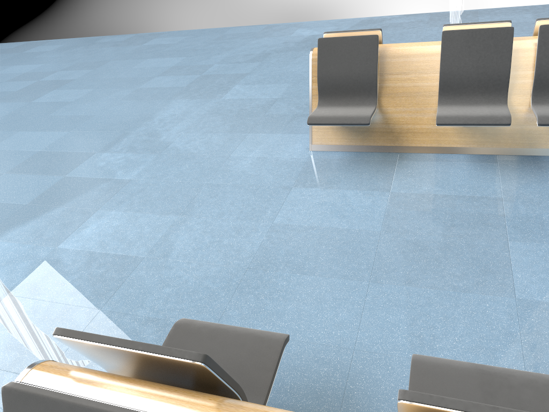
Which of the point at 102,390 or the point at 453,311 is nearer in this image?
the point at 102,390

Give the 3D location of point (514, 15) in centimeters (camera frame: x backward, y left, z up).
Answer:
(-726, -367, 291)

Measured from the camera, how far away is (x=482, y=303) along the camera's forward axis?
7.94ft

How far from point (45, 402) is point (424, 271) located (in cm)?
207

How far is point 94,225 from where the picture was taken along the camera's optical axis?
3.59 m

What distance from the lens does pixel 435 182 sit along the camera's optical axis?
3.46 m

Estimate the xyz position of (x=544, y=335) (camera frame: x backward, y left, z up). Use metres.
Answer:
(-2.20, -1.25, -0.60)

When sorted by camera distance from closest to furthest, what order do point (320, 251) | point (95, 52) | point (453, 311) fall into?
1. point (453, 311)
2. point (320, 251)
3. point (95, 52)

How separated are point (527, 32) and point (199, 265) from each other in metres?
5.80

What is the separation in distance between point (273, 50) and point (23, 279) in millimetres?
5376

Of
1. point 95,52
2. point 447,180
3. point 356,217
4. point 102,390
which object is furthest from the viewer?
point 95,52

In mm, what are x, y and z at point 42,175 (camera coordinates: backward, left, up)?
(-4499, 2199, 292)

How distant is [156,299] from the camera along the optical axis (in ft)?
9.12

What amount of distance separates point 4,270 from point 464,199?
3.17 meters

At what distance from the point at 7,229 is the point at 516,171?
152 inches

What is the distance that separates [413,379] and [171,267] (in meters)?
1.79

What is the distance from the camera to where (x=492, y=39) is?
3.48 metres

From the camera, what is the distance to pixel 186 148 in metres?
4.58

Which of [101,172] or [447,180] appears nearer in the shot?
[447,180]

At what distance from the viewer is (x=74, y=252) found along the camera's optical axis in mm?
3309

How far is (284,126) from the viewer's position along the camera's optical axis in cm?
472

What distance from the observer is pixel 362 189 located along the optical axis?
11.6 ft

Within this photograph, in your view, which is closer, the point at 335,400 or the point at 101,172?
the point at 335,400
